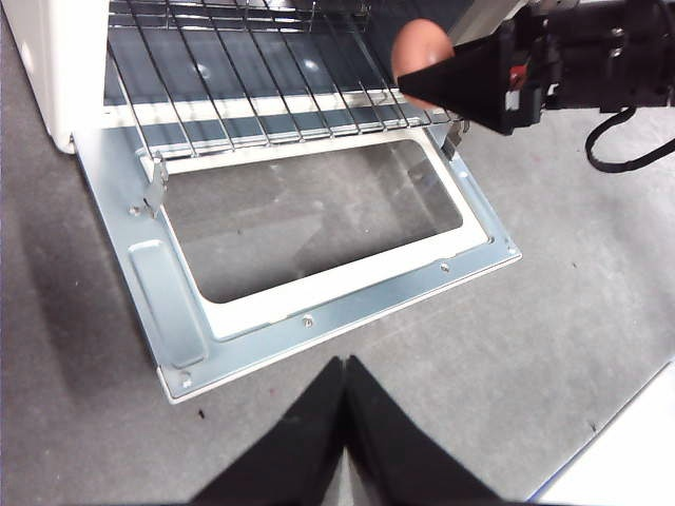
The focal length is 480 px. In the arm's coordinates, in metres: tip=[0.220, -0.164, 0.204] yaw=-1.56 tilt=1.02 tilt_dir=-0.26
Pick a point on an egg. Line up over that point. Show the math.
Egg: at (420, 50)
Going straight down, the gripper lands at: (212, 486)
Gap right in the image ≈ 0.077 m
Gap up in the image ≈ 0.256 m
Image right, in the arm's axes = (cos(yaw), sin(yaw)) = (cos(-1.56), sin(-1.56)) = (0.011, -1.000)
Image up, in the arm's axes = (-sin(yaw), cos(yaw)) = (1.000, 0.011)
Move = gap right × image right + gap up × image up = 0.077 × (0.011, -1.000) + 0.256 × (1.000, 0.011) = (0.257, -0.074) m
Goal = tip + move = (0.220, -0.164) + (0.257, -0.074) = (0.477, -0.238) m
Distance to move = √(0.257² + (-0.074)²) = 0.267 m
Lined up before the move (within 0.02 m)? 0.267 ≥ 0.02, so no
